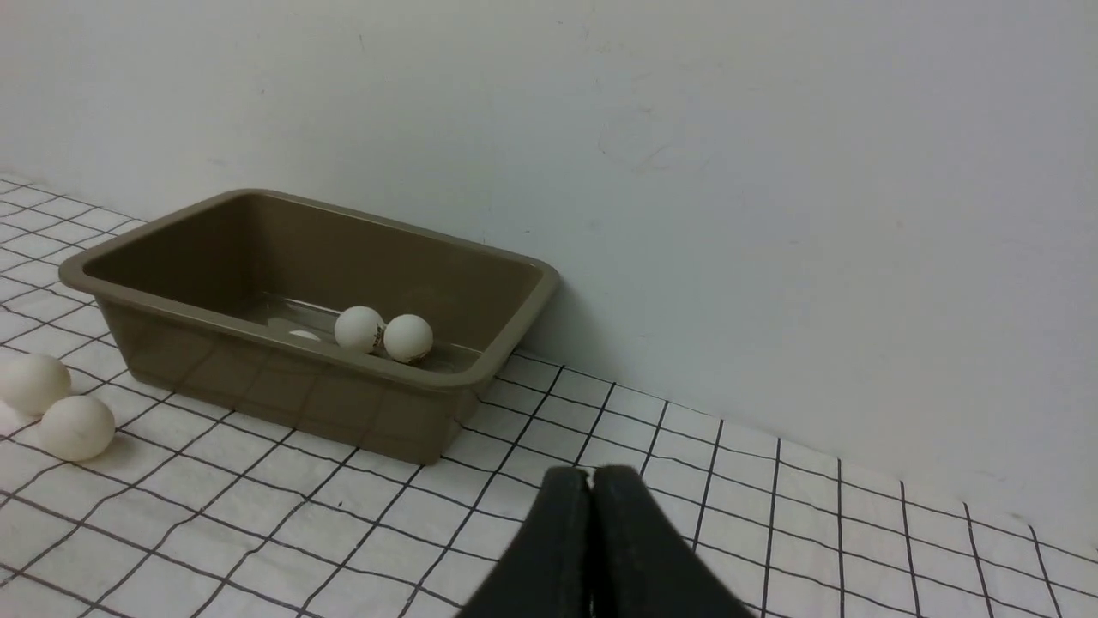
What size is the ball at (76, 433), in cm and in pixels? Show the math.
True size ~ 4.0 cm
Edges: (76, 396), (76, 460)
Apparent size = 460 - 396 = 64 px
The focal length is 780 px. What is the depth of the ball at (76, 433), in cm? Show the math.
Depth = focal length * true size / apparent size = 780 * 4.0 / 64 = 48.8 cm
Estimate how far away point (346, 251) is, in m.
0.688
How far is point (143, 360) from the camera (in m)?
0.553
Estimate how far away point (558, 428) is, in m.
0.610
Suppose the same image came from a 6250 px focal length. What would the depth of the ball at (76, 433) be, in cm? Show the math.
Depth = focal length * true size / apparent size = 6250 * 4.0 / 64 = 390.6 cm
